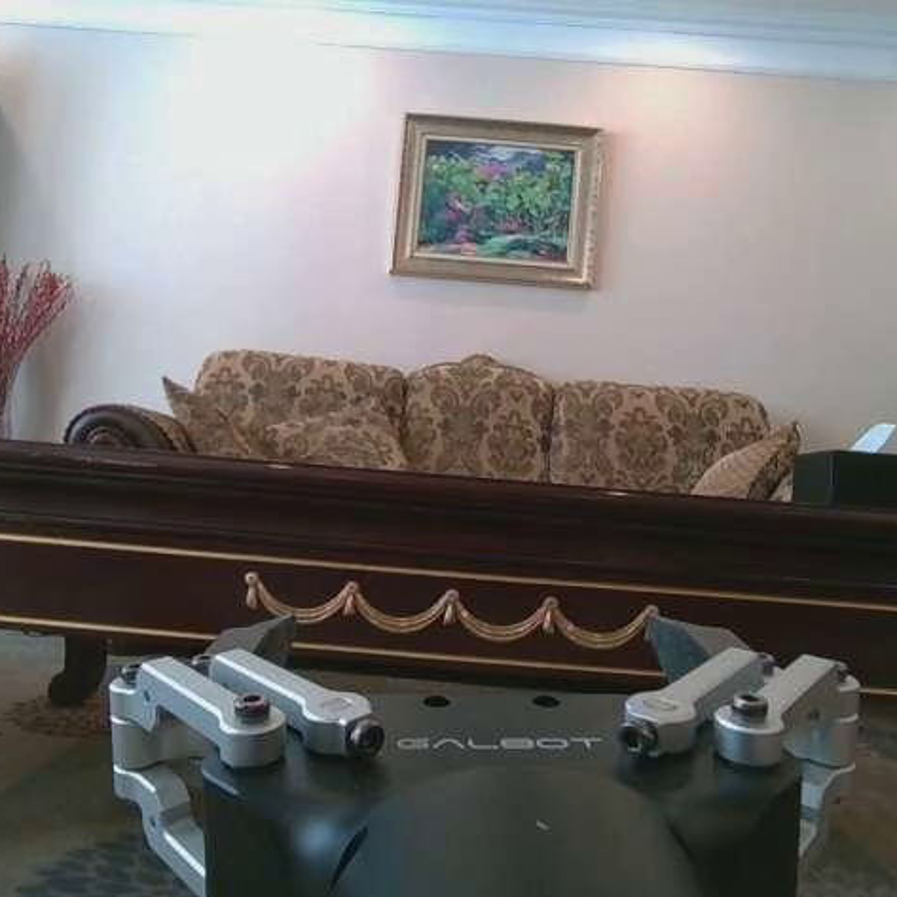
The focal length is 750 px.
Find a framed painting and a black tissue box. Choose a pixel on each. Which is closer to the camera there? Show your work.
Framed painting: pixel (497, 194), depth ≈ 298.4 cm
Black tissue box: pixel (831, 478), depth ≈ 100.1 cm
Comparison: 100.1 < 298.4
Closer: black tissue box
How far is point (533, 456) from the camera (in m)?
2.625
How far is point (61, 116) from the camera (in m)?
3.039
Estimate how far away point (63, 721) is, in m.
1.423
